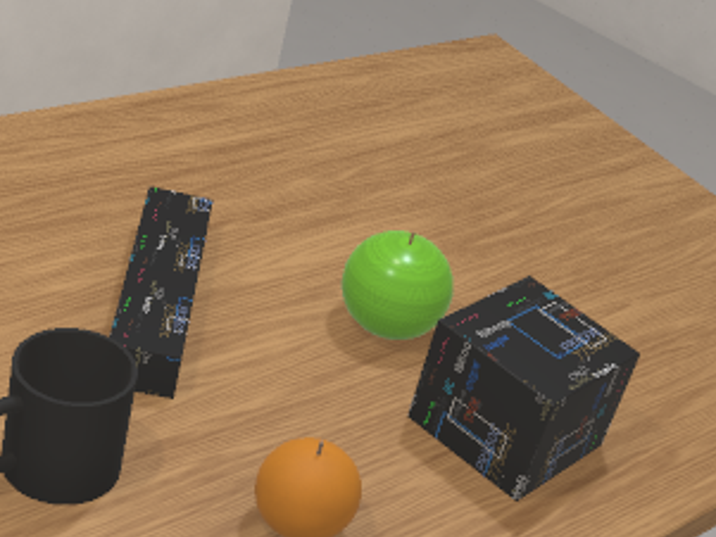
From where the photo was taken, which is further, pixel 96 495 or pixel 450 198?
pixel 450 198

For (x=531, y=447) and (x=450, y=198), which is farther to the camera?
(x=450, y=198)

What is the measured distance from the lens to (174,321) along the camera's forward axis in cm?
103.2

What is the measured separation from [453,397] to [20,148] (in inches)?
16.82

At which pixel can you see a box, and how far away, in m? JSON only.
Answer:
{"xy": [522, 386], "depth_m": 0.979}

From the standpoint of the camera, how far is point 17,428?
0.902m

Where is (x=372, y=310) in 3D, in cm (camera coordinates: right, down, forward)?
(1.0, 3.0, 109.2)

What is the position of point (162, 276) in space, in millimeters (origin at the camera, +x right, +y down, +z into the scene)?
(-135, 6, 1070)

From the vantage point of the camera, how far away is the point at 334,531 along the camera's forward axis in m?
0.918

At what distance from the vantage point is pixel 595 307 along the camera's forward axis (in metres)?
1.231

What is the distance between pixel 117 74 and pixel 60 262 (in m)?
0.692

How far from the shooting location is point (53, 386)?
3.132 feet

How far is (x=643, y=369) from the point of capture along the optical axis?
3.852ft

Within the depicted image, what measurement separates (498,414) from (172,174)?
15.22 inches

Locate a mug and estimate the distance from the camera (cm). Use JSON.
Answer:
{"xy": [55, 433], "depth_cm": 89.0}

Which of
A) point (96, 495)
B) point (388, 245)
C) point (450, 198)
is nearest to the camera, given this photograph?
point (96, 495)

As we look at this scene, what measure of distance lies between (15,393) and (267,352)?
235 mm

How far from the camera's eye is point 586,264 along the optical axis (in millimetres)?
1281

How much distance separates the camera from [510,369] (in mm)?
985
